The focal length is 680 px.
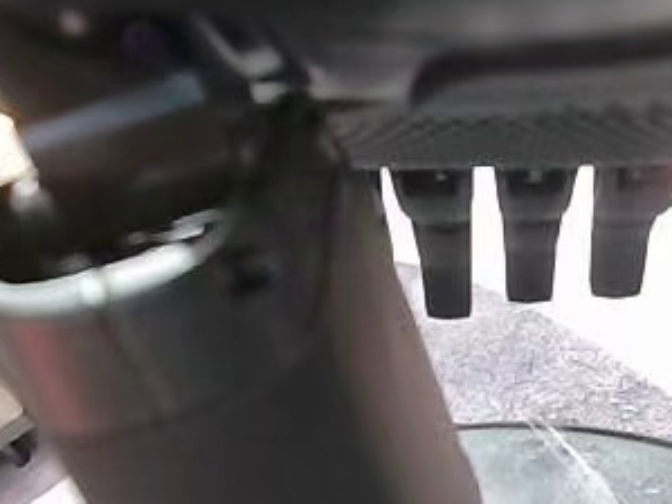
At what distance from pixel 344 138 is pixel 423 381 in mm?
26

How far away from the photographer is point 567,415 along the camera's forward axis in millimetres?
618

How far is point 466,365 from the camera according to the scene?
2.495ft

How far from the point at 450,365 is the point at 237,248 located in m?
0.748

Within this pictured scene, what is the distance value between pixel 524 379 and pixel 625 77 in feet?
2.203

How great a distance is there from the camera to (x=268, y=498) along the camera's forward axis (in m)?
0.054

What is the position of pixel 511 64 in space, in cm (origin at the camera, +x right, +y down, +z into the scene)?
(1.6, -1.7, 6.3)

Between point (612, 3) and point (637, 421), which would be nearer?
point (612, 3)

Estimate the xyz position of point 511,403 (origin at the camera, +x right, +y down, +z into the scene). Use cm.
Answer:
(18.2, 15.7, 67.1)

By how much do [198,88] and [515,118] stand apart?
0.031 m

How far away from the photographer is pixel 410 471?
0.060 meters

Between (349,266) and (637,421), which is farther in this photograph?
(637,421)

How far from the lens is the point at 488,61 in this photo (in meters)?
0.063

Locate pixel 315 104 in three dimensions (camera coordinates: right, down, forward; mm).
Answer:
(-1, -13, 66)

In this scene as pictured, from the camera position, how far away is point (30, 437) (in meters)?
1.232

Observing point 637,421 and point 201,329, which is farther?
point 637,421

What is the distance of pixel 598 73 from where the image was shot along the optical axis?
63 millimetres

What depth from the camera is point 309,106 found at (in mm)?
65

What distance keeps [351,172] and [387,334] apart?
0.016 meters

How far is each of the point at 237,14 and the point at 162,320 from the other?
0.027 m

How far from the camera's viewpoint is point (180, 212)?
0.059 metres
